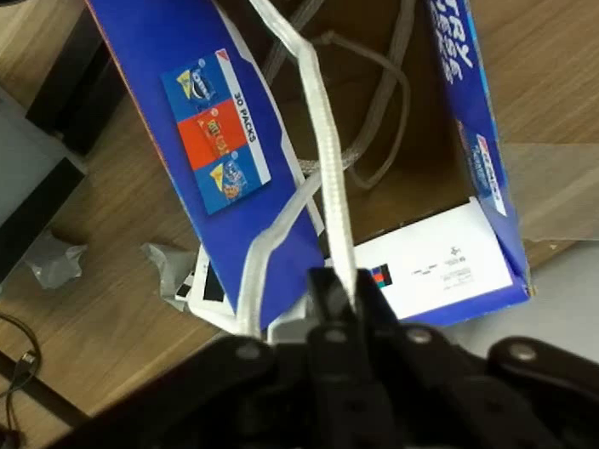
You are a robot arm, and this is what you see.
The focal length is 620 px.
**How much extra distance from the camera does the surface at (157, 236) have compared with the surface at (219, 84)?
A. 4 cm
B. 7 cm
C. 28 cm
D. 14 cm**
C

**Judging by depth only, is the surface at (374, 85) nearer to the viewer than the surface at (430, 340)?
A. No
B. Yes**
A

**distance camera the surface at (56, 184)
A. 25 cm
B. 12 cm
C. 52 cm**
C

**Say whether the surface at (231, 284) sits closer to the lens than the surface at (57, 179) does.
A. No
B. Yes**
B

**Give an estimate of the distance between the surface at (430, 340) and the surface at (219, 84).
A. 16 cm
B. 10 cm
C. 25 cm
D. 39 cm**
C

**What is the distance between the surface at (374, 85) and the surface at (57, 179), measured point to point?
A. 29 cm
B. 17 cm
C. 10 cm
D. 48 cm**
A

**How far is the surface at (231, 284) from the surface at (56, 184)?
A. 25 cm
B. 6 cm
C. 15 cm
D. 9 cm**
A

